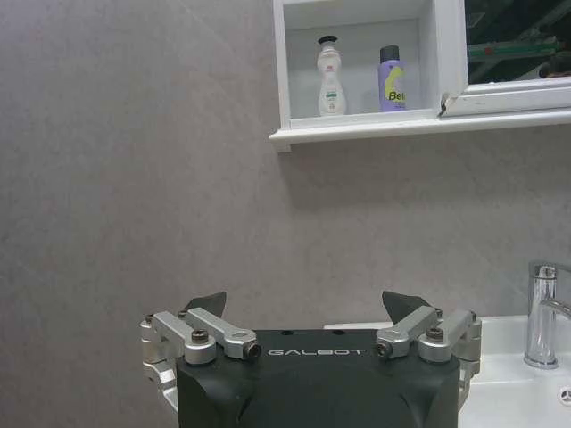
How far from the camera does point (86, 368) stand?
2.469ft

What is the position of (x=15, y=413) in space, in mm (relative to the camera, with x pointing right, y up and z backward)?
(-589, -423, -764)

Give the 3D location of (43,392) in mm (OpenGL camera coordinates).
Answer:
(-528, -378, -760)

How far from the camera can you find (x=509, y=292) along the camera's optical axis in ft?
2.316

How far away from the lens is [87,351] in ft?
2.462

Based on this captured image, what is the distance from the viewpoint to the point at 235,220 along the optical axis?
731 millimetres

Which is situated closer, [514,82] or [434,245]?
[514,82]

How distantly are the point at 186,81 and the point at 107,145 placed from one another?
0.212m

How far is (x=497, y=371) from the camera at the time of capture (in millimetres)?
632

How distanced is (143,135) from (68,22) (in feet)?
0.934

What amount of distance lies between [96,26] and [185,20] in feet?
0.610

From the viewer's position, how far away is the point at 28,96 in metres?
0.732

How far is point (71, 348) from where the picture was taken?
751 mm

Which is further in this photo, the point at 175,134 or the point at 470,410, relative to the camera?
the point at 175,134

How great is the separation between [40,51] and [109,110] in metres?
0.191

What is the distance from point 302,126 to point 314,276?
307mm

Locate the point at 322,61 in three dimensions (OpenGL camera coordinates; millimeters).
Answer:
(65, 279, -620)

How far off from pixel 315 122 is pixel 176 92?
31.8 cm

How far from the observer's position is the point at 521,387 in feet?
1.946

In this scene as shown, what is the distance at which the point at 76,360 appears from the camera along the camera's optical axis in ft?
2.468
